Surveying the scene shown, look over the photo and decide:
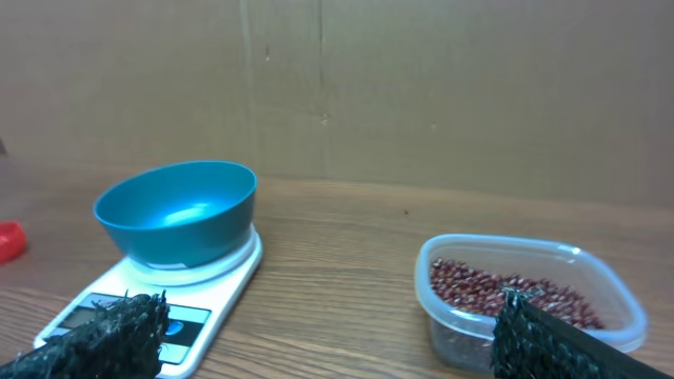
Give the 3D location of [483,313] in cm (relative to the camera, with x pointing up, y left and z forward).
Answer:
(-10.7, -12.8, 29.0)

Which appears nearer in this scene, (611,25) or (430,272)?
(430,272)

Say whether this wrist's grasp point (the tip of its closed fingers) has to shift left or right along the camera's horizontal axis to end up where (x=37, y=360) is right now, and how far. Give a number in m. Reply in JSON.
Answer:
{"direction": "left", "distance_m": 0.050}

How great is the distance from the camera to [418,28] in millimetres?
521

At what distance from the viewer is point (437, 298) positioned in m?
0.255

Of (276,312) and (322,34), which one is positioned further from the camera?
(322,34)

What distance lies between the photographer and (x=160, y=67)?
0.647 metres

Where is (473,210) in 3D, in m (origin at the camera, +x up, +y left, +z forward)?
(-0.034, -0.218, 0.533)

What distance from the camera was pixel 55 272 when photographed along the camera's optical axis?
0.413 m

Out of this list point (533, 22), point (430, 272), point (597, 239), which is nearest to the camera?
point (430, 272)

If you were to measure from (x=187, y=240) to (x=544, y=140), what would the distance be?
1.747 feet

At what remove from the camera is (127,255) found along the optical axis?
1.106ft

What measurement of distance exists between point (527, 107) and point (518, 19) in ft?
0.422

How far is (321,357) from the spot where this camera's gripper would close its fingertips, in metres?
0.232

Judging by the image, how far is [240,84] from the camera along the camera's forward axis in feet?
2.047

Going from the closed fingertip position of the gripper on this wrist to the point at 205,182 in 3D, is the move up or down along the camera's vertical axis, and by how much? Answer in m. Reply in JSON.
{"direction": "up", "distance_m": 0.042}

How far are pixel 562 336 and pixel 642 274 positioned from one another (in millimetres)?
442

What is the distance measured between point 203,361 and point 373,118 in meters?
0.440

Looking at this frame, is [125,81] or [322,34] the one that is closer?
[322,34]

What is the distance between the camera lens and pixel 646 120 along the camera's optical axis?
493 millimetres

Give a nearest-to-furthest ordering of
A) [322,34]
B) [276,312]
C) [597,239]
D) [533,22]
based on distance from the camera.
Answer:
[276,312], [597,239], [533,22], [322,34]

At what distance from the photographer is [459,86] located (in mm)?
538

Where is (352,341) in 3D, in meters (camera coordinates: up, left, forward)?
(-0.140, -0.017, 0.312)

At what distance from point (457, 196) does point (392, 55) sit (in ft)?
0.840

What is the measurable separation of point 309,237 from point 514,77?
389 mm

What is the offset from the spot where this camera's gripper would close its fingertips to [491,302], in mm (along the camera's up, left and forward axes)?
(-67, -140, 208)

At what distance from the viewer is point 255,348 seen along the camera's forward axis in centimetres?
30.6
